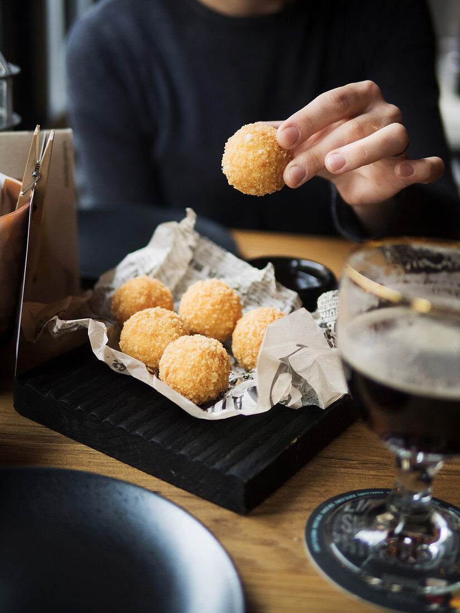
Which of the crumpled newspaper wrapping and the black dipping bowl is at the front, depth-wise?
The crumpled newspaper wrapping.
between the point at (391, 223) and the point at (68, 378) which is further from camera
The point at (391, 223).
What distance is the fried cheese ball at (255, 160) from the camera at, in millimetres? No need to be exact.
Approximately 491 millimetres.
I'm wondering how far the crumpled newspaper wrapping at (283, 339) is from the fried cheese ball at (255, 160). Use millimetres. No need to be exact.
Approximately 105 millimetres.
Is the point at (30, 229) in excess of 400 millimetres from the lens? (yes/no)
Yes.
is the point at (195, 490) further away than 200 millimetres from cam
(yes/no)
Yes.
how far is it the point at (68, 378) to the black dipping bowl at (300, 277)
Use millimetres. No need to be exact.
Approximately 183 millimetres.
